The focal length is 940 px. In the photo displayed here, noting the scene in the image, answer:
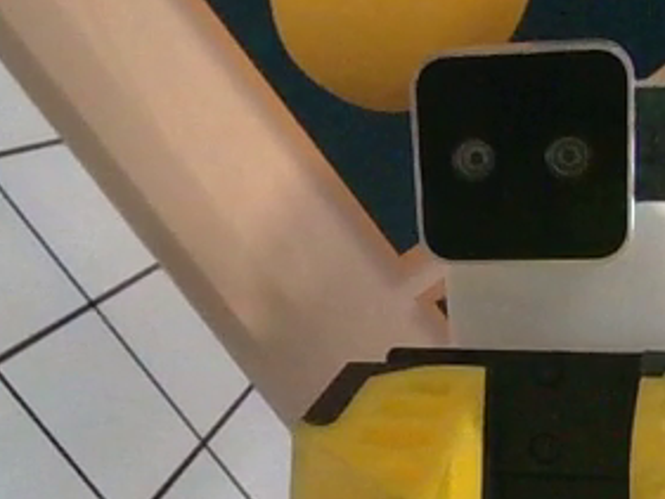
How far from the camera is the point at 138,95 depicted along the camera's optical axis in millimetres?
694

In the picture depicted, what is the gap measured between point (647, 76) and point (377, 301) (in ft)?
0.800

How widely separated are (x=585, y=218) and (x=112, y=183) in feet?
1.802

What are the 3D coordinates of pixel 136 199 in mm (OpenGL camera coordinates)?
(-143, 36, -702)

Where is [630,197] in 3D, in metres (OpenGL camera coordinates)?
(0.058, 0.010, -0.179)

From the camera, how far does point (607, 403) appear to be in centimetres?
17.5

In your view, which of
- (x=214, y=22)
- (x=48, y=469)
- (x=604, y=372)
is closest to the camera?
(x=604, y=372)

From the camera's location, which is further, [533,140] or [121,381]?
[121,381]

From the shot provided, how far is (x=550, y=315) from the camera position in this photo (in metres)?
0.192

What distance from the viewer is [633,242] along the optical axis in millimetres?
183

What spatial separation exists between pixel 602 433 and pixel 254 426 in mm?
437

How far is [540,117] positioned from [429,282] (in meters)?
0.499

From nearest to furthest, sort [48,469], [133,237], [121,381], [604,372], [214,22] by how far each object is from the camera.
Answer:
[604,372] → [48,469] → [121,381] → [133,237] → [214,22]

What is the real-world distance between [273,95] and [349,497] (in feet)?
1.869

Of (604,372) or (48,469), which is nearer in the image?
(604,372)

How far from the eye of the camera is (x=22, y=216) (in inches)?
20.82

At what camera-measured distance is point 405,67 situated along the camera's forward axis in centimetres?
64.5

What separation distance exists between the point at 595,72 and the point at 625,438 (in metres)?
0.070

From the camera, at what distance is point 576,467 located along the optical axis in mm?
175

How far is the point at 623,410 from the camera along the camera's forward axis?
0.174 metres

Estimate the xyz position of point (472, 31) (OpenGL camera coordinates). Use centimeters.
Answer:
(9.4, 14.5, -63.0)

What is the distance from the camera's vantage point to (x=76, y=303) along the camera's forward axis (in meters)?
0.519
